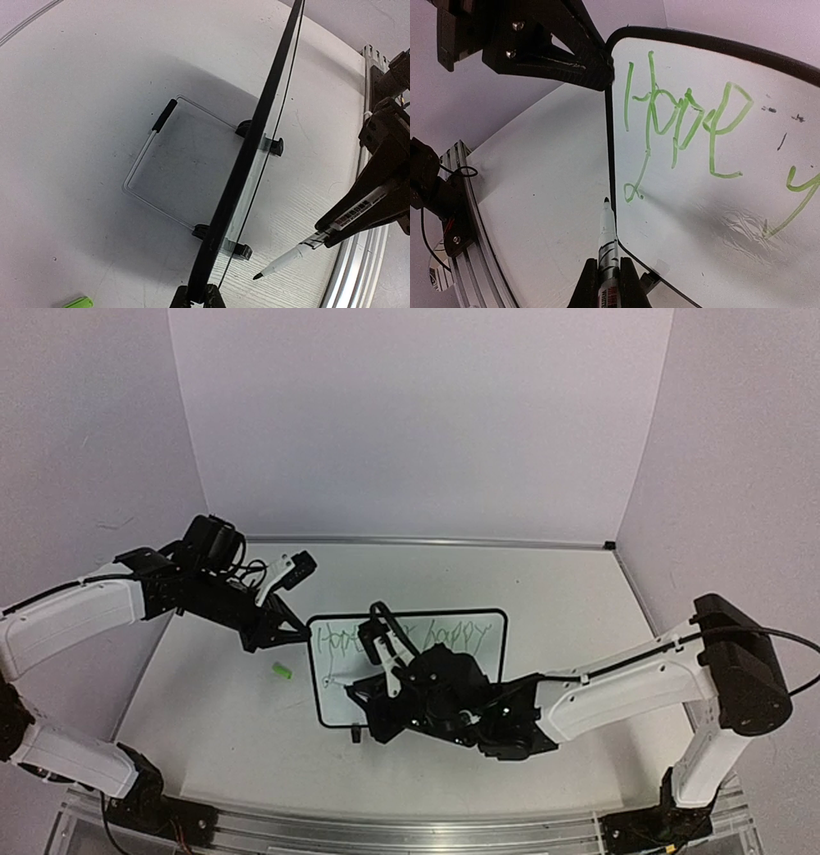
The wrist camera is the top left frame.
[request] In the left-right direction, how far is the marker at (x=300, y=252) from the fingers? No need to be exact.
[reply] Close to 3 in to the right.
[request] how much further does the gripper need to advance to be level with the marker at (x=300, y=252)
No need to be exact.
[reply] The marker at (x=300, y=252): 2 in.
